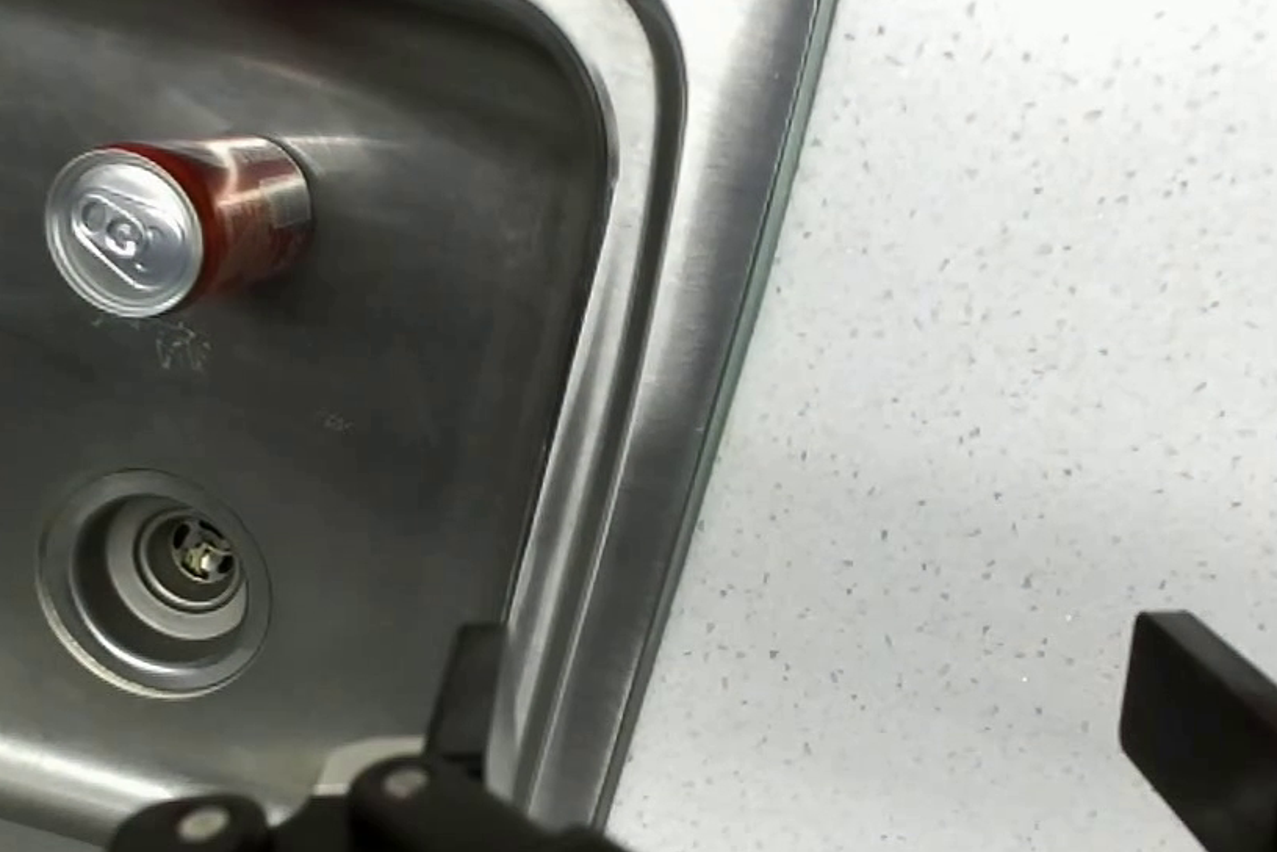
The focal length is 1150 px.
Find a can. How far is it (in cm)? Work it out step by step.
Position in the image: (179, 221)
Edges: (174, 141), (181, 305)
Size in pixels = √((181 − 174)² + (305 − 141)²) = 164 px
Actual size ≈ 5.6 cm
Depth = focal length × actual size / size in pixels = 1150 × 5.6 / 164 = 39.3 cm
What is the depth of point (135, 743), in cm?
54.8
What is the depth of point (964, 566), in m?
0.367
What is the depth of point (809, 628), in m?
0.379
